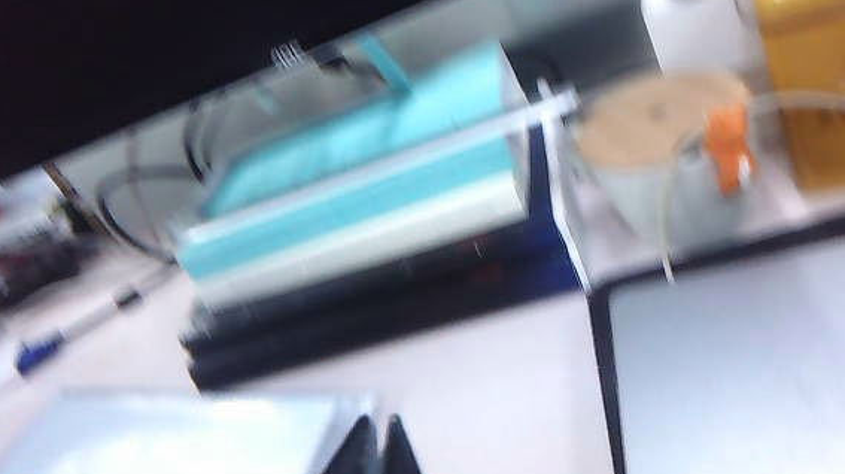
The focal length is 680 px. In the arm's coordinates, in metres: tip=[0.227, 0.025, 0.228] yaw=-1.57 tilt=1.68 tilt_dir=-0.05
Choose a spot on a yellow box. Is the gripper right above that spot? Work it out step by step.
Yellow box: at (835, 6)
Where the gripper would land: below the picture
Error right in the picture ≈ 0.184 m
Error up in the picture ≈ 0.286 m
Picture right, in the arm's axes = (cos(yaw), sin(yaw)) = (cos(-1.57), sin(-1.57)) = (0.001, -1.000)
Picture up, in the arm's axes = (-sin(yaw), cos(yaw)) = (1.000, 0.001)
Move = error right × picture right + error up × picture up = 0.184 × (0.001, -1.000) + 0.286 × (1.000, 0.001) = (0.286, -0.184) m
New position = tip + move = (0.227, 0.025) + (0.286, -0.184) = (0.513, -0.159) m
Distance to move = √(0.286² + (-0.184)²) = 0.340 m
Lined up (within 0.02 m)? 0.340 ≥ 0.02, so no
